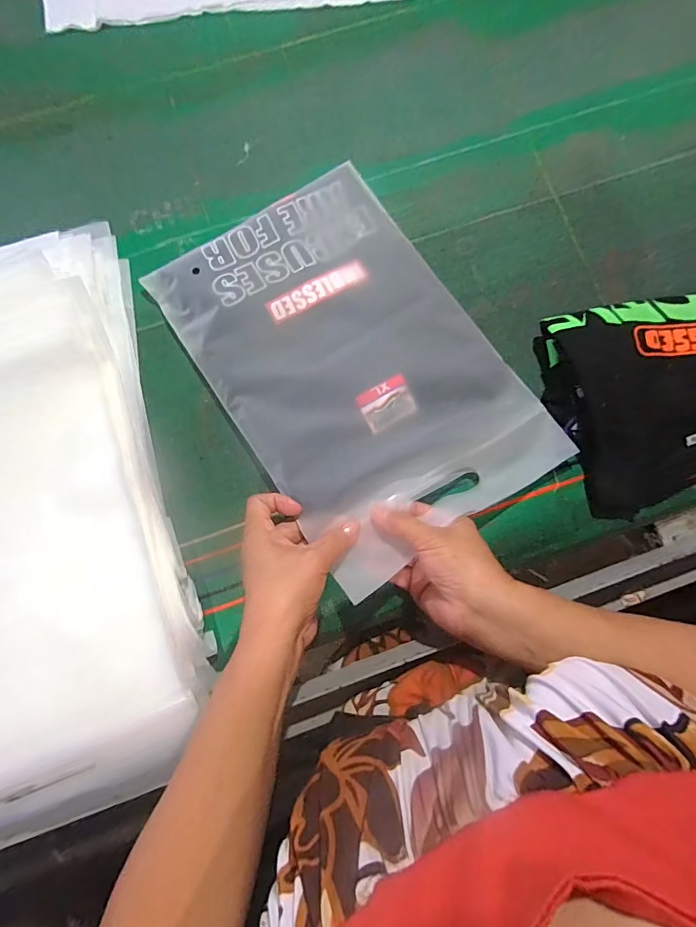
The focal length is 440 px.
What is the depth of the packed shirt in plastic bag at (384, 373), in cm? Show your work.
Opposite edges: (269, 204), (472, 515)
Actual size ≈ 33.9 cm
Size in the image = √((472 − 269)² + (515 − 204)²) = 371 px
Distance = focal length × actual size / size in the image = 440 × 33.9 / 371 = 40.2 cm
